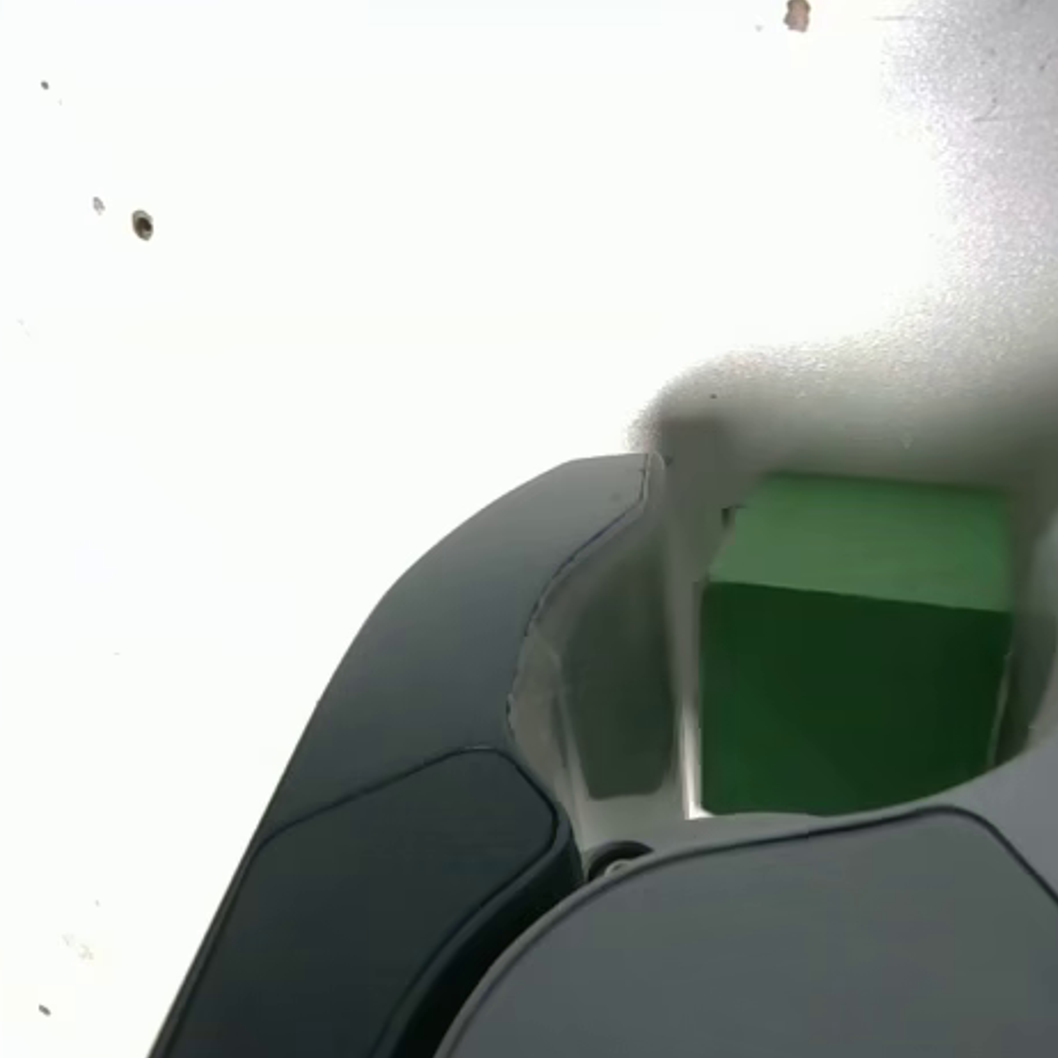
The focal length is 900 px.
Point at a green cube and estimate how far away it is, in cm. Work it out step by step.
Pixel: (850, 644)
Edge pixels: (699, 645), (1011, 645)
Span in pixels = 1011 - 699 = 312 px
True span ≈ 3.8 cm
Depth = focal length * true span / span in pixels = 900 * 3.8 / 312 = 11.0 cm
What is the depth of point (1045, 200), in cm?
12.0
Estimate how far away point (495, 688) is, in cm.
8.1
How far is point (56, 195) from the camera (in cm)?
16.4
